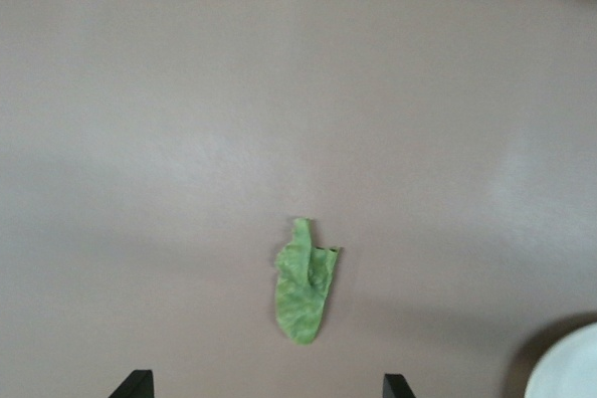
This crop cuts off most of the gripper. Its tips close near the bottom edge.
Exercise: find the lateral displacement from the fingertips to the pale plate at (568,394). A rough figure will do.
Right: 30 centimeters
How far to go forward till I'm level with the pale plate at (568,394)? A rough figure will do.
24 centimeters
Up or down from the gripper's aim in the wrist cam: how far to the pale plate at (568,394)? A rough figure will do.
Down: 12 centimeters
